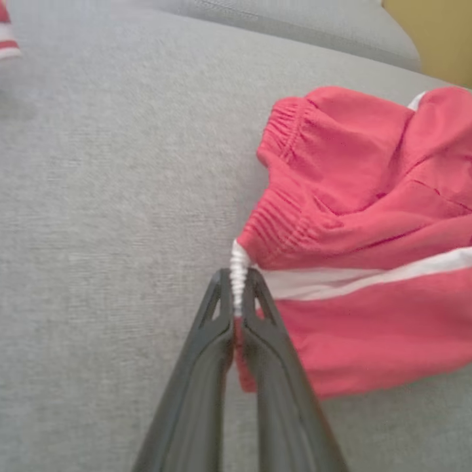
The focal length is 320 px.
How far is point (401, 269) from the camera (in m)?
0.15
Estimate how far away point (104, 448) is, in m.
0.12
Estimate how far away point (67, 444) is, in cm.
11.5
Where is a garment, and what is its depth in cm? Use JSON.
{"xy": [418, 277], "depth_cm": 14.9}
